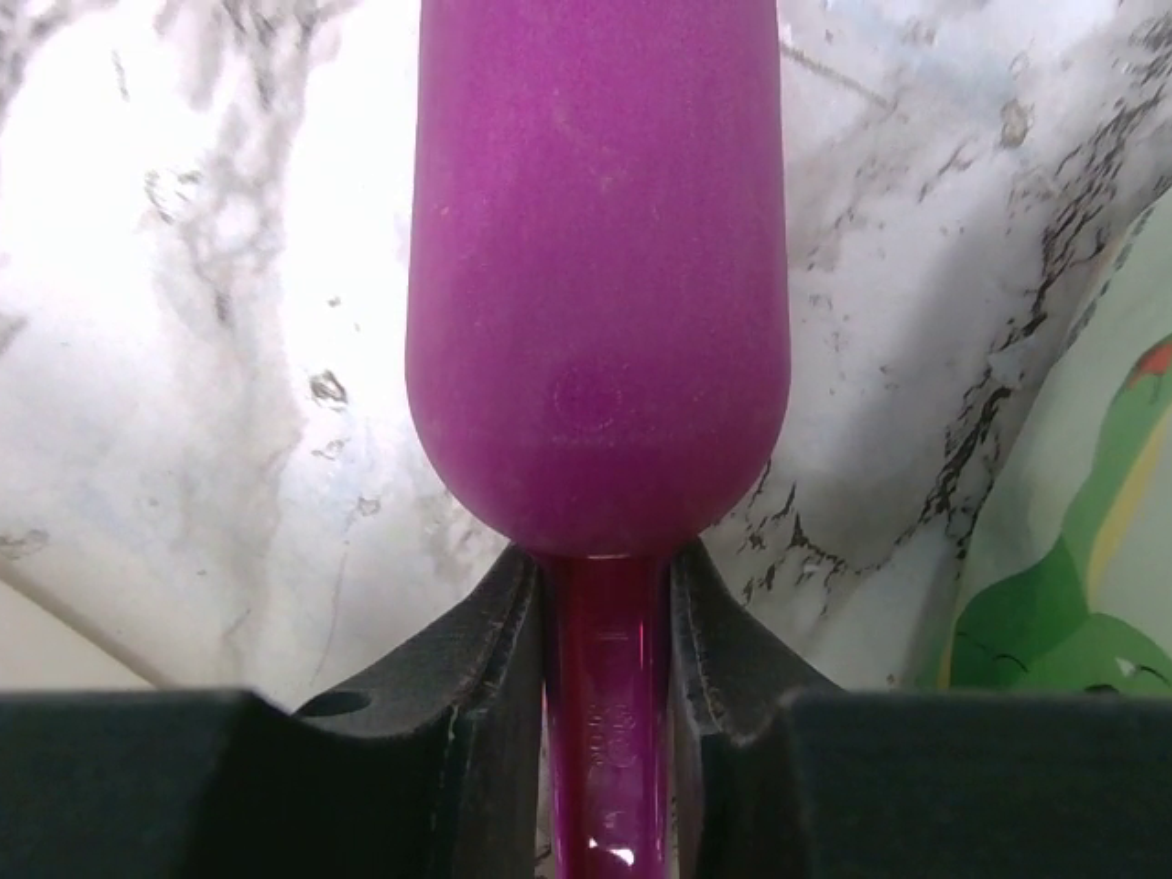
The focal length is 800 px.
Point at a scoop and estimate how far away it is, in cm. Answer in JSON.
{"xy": [596, 315], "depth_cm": 10.5}
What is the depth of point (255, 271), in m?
0.15
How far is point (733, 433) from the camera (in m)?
0.11
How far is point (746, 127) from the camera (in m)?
0.11
